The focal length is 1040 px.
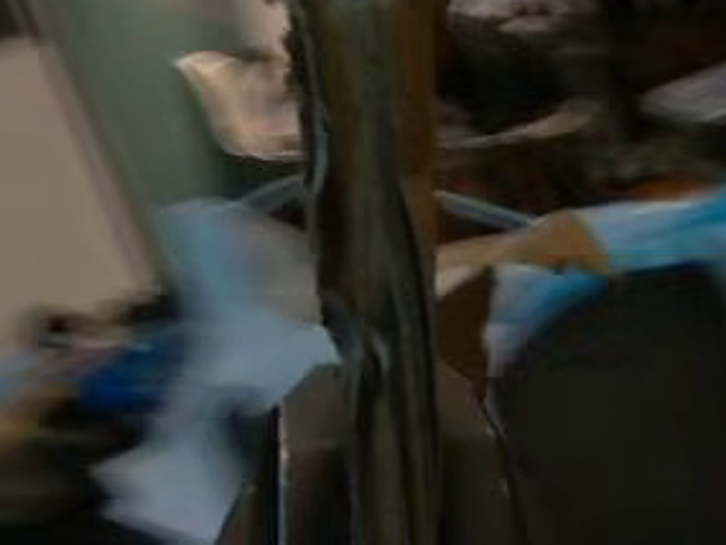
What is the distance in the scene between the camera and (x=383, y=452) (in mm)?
74

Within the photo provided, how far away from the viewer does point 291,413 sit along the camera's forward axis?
0.277ft

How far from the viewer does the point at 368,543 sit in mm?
74

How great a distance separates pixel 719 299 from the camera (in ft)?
1.115

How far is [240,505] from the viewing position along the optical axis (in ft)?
0.260

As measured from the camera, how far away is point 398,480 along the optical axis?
0.242 ft
